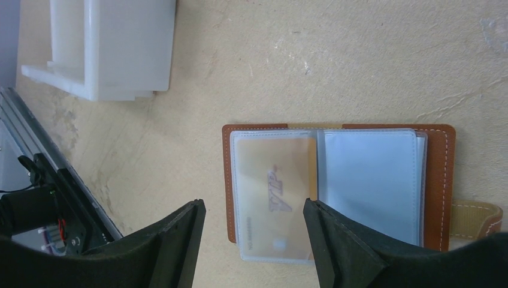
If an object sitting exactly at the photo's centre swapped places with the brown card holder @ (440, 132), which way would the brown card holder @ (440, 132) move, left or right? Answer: left
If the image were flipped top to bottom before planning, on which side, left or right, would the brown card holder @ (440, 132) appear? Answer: right
